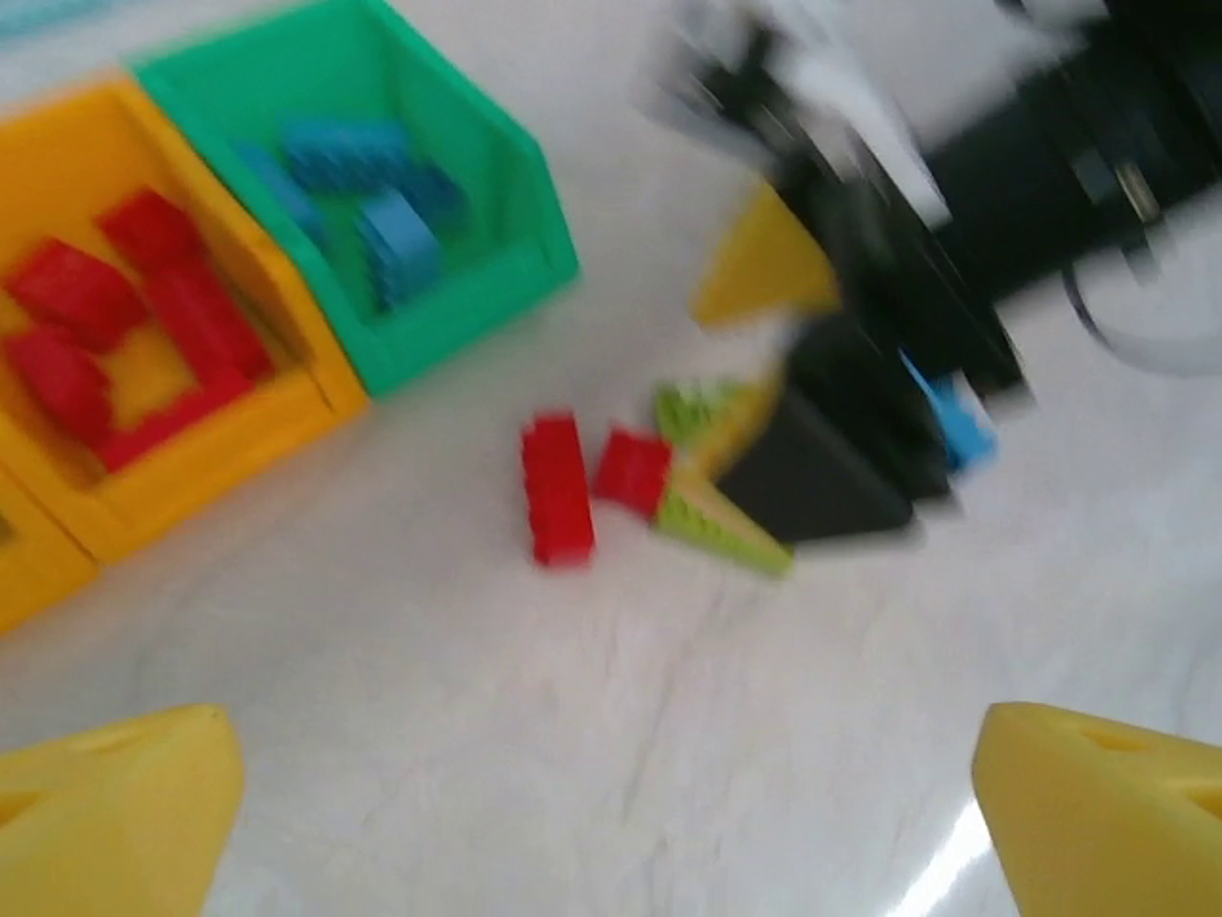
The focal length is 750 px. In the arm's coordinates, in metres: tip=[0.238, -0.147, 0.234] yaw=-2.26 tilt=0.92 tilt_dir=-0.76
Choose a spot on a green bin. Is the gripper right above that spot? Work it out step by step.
Green bin: pixel (333, 58)
Spot straight below the gripper: (547, 808)
Gap right in the image ≈ -0.120 m
Gap up in the image ≈ 0.344 m
Image right, in the arm's axes = (cos(yaw), sin(yaw)) = (cos(-2.26), sin(-2.26)) = (-0.636, -0.772)
Image up, in the arm's axes = (-sin(yaw), cos(yaw)) = (0.772, -0.636)
Move = gap right × image right + gap up × image up = -0.120 × (-0.636, -0.772) + 0.344 × (0.772, -0.636) = (0.342, -0.126) m
New position = tip + move = (0.238, -0.147) + (0.342, -0.126) = (0.580, -0.273) m
Distance to move = √(0.342² + (-0.126)²) = 0.364 m
Lined up (within 0.02 m)? 0.364 ≥ 0.02, so no
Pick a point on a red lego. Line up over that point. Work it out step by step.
Red lego: pixel (558, 495)
Spot straight below the gripper: (547, 808)
Gap right in the image ≈ 0.001 m
Gap up in the image ≈ 0.119 m
Image right, in the arm's axes = (cos(yaw), sin(yaw)) = (cos(-2.26), sin(-2.26)) = (-0.636, -0.772)
Image up, in the arm's axes = (-sin(yaw), cos(yaw)) = (0.772, -0.636)
Move = gap right × image right + gap up × image up = 0.001 × (-0.636, -0.772) + 0.119 × (0.772, -0.636) = (0.091, -0.076) m
New position = tip + move = (0.238, -0.147) + (0.091, -0.076) = (0.329, -0.223) m
Distance to move = √(0.091² + (-0.076)²) = 0.119 m
Lined up before the move (within 0.02 m)? 0.119 ≥ 0.02, so no
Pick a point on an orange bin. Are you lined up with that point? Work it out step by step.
Orange bin: pixel (79, 153)
Spot straight below the gripper: (547, 808)
Gap right in the image ≈ -0.218 m
Gap up in the image ≈ 0.262 m
Image right, in the arm's axes = (cos(yaw), sin(yaw)) = (cos(-2.26), sin(-2.26)) = (-0.636, -0.772)
Image up, in the arm's axes = (-sin(yaw), cos(yaw)) = (0.772, -0.636)
Move = gap right × image right + gap up × image up = -0.218 × (-0.636, -0.772) + 0.262 × (0.772, -0.636) = (0.341, 0.002) m
New position = tip + move = (0.238, -0.147) + (0.341, 0.002) = (0.579, -0.145) m
Distance to move = √(0.341² + 0.002²) = 0.341 m
Lined up (within 0.02 m)? 0.341 ≥ 0.02, so no
